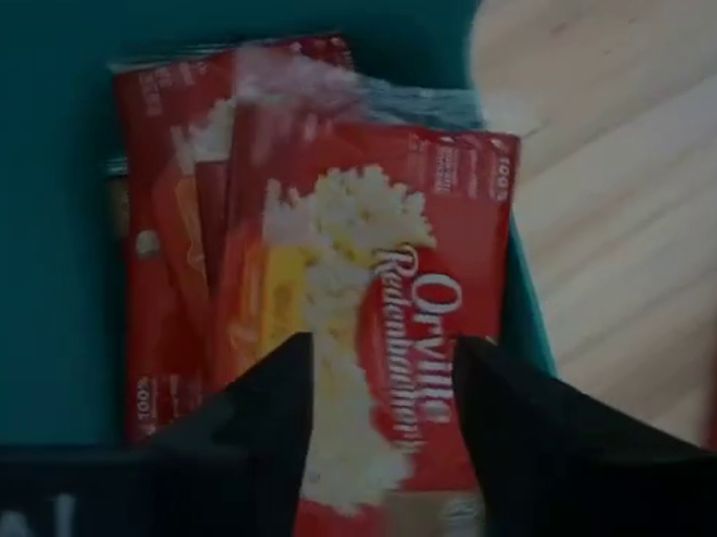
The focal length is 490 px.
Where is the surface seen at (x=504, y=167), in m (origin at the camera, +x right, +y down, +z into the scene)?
(0.051, -0.036, 0.173)

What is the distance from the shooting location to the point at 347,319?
16.5cm

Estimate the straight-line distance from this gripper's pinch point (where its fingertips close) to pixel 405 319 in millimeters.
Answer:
56

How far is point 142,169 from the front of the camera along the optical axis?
0.188 m

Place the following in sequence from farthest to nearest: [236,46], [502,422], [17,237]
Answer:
[236,46] → [17,237] → [502,422]

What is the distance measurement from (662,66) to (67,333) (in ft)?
1.113

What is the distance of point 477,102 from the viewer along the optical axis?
184mm

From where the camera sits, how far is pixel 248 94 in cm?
18.4

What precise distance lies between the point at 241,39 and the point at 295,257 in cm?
10.2

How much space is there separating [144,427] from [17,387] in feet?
0.182

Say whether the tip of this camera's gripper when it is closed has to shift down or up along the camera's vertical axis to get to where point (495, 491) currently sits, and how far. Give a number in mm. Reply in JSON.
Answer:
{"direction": "down", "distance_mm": 18}

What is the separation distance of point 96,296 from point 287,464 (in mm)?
162

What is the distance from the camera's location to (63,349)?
0.173 metres

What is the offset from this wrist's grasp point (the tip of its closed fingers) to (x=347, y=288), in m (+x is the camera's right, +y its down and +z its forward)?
(-0.011, -0.013, 0.055)

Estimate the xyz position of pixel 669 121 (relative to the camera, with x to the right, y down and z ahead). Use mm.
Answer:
(180, -85, 282)

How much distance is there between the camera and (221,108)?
7.32 inches

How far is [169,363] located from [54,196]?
80mm

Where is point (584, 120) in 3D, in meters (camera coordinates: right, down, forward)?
(0.127, -0.084, 0.275)

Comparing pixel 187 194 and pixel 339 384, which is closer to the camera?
pixel 339 384

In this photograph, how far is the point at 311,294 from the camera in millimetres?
165

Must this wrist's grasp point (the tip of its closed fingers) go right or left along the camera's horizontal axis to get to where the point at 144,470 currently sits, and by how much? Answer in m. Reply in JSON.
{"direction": "left", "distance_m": 0.022}

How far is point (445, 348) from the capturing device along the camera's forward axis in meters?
0.166

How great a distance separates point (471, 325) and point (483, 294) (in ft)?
0.039

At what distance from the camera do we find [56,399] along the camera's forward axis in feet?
0.529

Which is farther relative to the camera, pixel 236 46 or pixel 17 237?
pixel 236 46

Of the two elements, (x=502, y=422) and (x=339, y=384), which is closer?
(x=502, y=422)

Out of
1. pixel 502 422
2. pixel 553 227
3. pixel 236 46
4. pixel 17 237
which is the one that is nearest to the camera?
pixel 502 422
